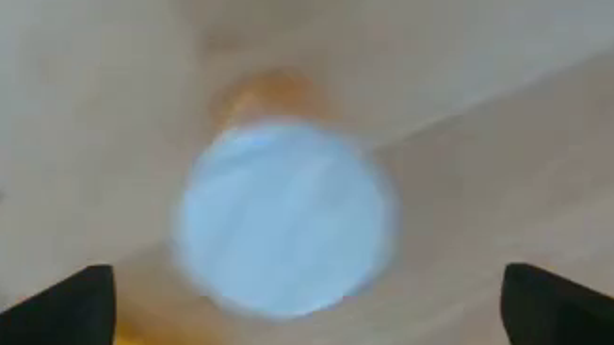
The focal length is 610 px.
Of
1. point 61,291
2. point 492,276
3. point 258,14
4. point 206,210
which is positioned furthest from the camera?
point 492,276

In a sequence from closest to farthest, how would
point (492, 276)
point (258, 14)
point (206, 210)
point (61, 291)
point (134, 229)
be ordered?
point (61, 291) < point (206, 210) < point (258, 14) < point (134, 229) < point (492, 276)

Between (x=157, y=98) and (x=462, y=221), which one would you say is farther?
(x=462, y=221)

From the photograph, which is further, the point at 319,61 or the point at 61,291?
the point at 319,61

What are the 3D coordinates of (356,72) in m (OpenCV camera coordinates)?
(0.015, -0.030, 0.189)

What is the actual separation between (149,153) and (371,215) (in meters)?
0.087

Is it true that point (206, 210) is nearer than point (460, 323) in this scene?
Yes

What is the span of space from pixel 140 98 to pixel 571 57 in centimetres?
13.3

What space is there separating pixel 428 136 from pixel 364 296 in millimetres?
62

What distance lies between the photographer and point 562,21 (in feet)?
0.626

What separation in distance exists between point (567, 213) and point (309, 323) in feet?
0.318

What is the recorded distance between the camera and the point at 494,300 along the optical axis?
0.741 ft

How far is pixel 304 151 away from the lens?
126 mm

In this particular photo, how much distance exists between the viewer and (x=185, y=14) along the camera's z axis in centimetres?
17.7

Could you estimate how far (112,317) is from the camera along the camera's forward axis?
0.337 ft

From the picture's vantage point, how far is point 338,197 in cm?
13.1

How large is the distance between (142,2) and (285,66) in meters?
0.046

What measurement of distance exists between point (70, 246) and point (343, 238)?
11.0 centimetres

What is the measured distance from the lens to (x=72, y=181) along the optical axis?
191 mm

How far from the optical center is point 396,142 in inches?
7.83

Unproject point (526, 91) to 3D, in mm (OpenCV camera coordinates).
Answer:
(68, -25, 198)

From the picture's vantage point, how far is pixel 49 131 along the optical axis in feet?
0.604

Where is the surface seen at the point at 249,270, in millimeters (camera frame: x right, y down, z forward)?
(-13, 22, 133)
